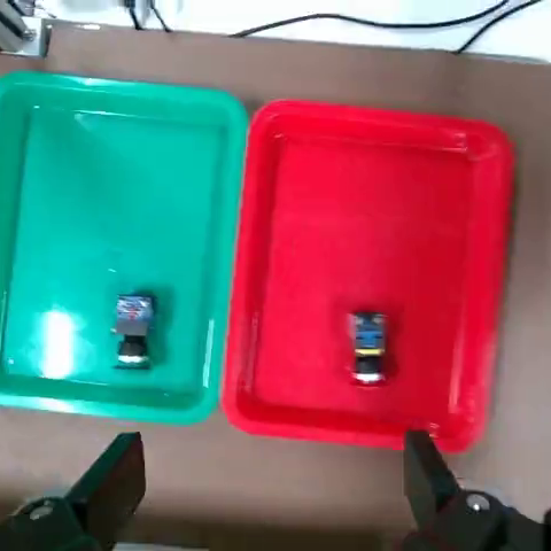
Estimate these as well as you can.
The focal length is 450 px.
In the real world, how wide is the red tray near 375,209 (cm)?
25.9 centimetres.

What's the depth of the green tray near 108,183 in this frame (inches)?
18.2 inches.

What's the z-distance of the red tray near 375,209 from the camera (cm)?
46.5 centimetres.

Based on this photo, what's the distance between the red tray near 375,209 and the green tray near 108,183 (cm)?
28.1 centimetres.

